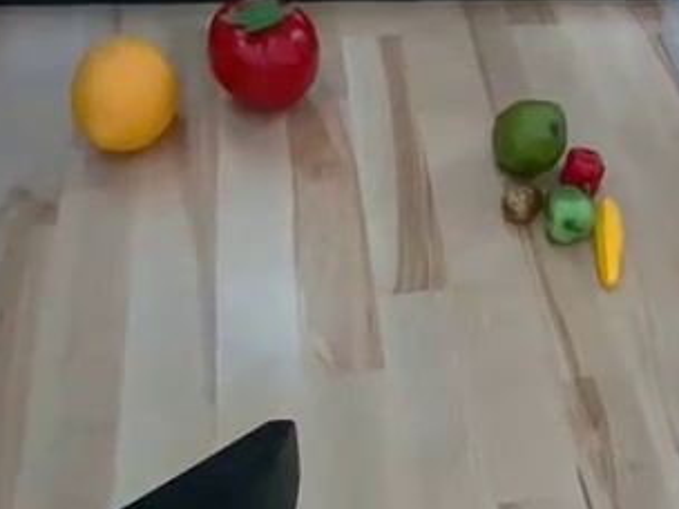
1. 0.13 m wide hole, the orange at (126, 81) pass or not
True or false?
True.
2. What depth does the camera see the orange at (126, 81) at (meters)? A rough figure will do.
0.42 m.
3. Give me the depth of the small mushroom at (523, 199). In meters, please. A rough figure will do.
0.44 m.
